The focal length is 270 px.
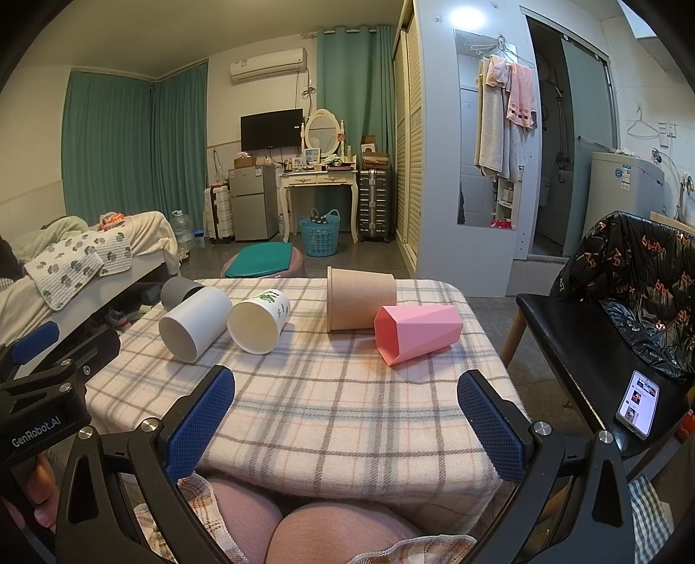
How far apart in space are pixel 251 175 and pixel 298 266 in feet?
7.11

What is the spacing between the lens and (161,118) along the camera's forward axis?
2441 millimetres

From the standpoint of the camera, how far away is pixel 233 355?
0.32 metres

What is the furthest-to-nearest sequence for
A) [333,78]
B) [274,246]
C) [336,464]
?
[333,78]
[274,246]
[336,464]

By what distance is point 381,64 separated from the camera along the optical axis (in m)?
2.08

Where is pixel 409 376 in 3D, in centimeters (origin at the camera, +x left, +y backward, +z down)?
(-6.9, -28.2, 9.4)

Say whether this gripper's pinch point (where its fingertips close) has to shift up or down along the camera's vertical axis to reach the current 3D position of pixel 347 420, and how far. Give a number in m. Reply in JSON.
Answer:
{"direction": "down", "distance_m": 0.083}

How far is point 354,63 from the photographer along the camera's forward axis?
82.78 inches

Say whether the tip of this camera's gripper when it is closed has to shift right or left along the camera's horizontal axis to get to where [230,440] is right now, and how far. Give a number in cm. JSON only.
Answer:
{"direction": "left", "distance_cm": 10.9}

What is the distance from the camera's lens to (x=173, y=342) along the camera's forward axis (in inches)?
11.31

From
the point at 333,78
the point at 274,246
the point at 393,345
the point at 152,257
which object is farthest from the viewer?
the point at 333,78

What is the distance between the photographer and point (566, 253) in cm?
137.5

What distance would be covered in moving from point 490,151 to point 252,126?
253.9 centimetres

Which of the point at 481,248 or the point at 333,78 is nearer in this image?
the point at 481,248

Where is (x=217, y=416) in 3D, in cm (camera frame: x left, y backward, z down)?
(5.0, -8.7, 4.8)

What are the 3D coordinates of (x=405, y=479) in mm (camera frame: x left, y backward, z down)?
(-46, -170, 148)

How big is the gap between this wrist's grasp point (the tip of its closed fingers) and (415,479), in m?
0.13

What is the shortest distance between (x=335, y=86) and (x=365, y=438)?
3100mm

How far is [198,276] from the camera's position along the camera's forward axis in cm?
191.1

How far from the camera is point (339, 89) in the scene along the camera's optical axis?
2264mm

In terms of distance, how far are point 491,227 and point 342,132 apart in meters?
1.90

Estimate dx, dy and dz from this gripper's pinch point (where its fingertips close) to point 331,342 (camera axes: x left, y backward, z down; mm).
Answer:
(21, -213, 29)

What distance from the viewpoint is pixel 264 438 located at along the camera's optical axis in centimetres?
20.9

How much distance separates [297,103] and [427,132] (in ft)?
6.57

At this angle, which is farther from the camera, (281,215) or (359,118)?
(281,215)

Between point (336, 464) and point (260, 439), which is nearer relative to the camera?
point (336, 464)

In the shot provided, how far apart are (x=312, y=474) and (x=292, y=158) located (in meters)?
3.00
